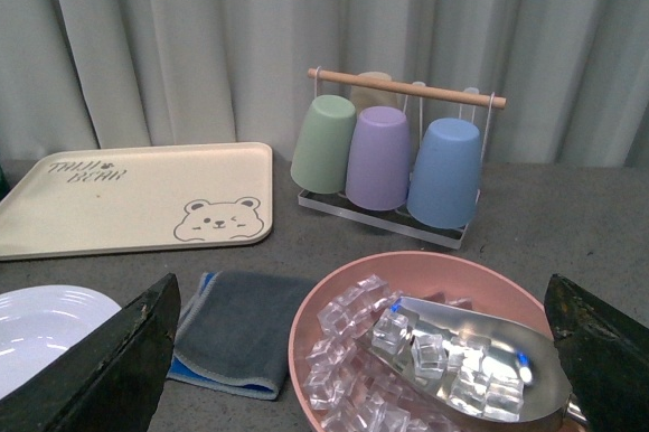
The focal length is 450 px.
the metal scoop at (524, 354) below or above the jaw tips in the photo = below
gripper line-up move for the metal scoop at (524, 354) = right 13.4 cm, then down 18.3 cm
